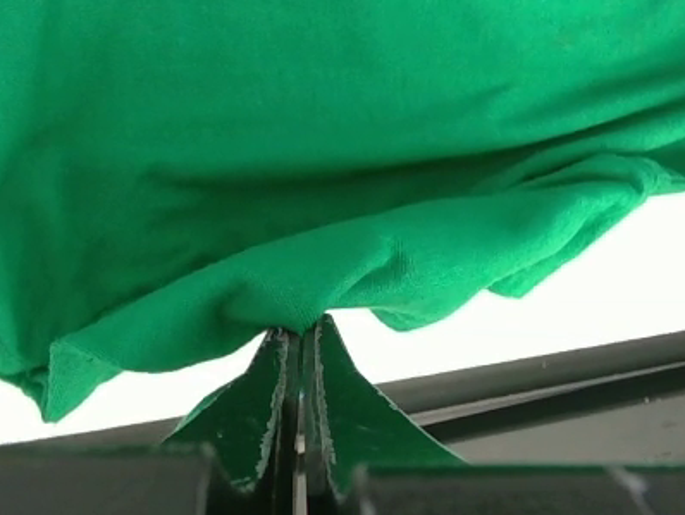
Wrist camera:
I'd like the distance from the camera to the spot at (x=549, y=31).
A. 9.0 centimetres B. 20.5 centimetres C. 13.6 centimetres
B
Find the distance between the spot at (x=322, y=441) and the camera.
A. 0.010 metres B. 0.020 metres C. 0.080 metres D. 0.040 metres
C
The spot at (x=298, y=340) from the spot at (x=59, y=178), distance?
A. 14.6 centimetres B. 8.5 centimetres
B
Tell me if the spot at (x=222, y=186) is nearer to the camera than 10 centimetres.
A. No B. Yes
A
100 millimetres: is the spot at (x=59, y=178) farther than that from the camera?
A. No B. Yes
B
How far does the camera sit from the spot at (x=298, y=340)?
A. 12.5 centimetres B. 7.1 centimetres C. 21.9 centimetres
A
